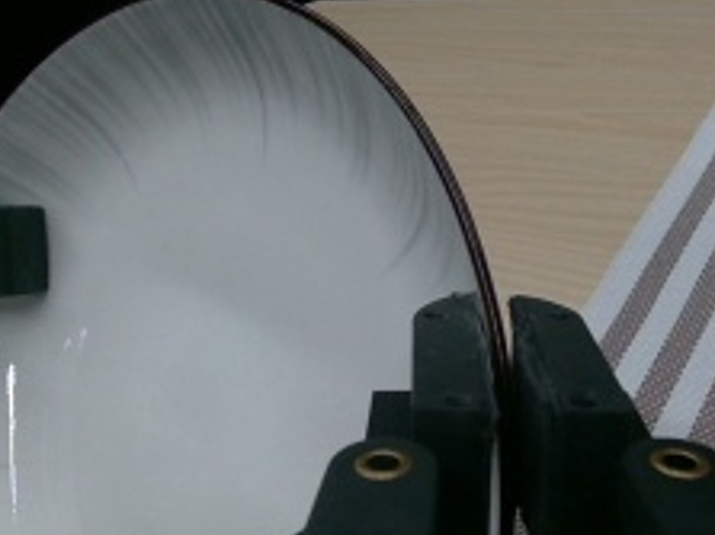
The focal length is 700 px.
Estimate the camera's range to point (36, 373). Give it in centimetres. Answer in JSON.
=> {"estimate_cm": 19.7}
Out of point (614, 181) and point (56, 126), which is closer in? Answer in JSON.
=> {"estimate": "point (56, 126)"}
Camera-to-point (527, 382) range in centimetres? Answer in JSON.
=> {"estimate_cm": 8.3}
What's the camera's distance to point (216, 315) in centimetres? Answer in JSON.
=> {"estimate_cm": 16.9}
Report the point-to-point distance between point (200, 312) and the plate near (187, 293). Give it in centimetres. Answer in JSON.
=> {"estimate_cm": 0.6}
